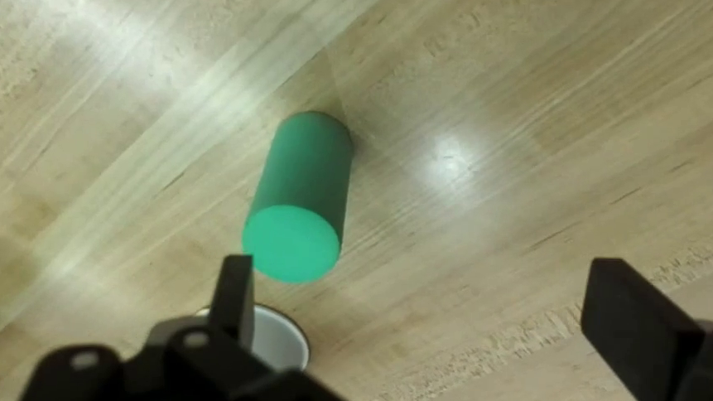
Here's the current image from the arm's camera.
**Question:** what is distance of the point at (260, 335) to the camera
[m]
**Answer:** 0.338 m

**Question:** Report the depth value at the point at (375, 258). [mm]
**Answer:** 329 mm

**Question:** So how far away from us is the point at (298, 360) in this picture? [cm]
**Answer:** 35.6 cm

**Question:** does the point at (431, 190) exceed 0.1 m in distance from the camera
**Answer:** Yes

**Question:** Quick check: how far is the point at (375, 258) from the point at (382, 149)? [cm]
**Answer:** 6.7 cm

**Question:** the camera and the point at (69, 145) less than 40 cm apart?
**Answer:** Yes

